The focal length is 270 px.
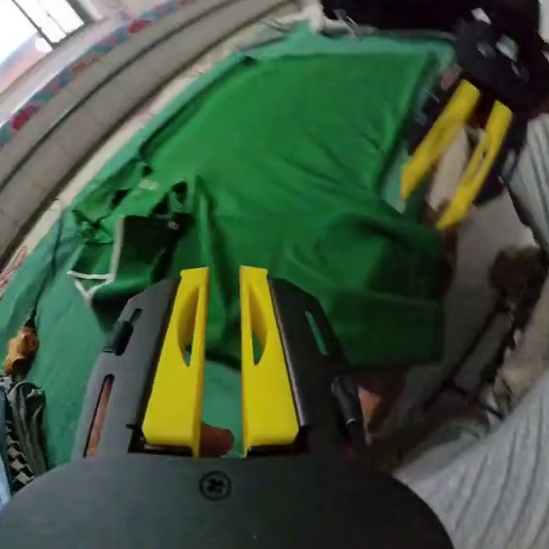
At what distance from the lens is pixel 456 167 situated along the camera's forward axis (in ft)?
1.223

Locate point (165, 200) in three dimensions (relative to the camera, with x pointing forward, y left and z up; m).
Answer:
(0.473, 0.201, 0.141)

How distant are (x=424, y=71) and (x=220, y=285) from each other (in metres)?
0.639

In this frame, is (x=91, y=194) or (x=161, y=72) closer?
(x=91, y=194)

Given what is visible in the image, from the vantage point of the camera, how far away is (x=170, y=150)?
0.620 m

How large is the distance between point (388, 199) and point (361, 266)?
113mm

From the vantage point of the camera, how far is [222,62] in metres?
0.860

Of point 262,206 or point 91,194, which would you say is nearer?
point 262,206

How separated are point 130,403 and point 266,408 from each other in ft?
0.122

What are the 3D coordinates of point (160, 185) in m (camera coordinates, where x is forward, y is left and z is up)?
(0.544, 0.245, 0.199)

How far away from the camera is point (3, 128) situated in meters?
0.789

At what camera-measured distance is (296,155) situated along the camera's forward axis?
1.480 ft

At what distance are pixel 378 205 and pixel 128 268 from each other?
1.225 ft

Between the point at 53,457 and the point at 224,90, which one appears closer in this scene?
the point at 53,457

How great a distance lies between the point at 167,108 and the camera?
77.2 centimetres

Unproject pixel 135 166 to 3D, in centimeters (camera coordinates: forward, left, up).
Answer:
(62.8, 36.0, 29.2)

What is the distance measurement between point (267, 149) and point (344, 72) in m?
0.326

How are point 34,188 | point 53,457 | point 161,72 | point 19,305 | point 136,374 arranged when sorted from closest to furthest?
point 136,374 < point 53,457 < point 19,305 < point 34,188 < point 161,72

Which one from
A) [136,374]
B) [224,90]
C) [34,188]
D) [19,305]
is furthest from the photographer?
[34,188]

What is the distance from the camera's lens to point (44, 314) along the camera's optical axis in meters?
0.475

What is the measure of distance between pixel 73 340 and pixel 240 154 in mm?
483

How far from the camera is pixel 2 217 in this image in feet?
3.140

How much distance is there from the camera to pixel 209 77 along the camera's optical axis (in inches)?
31.39
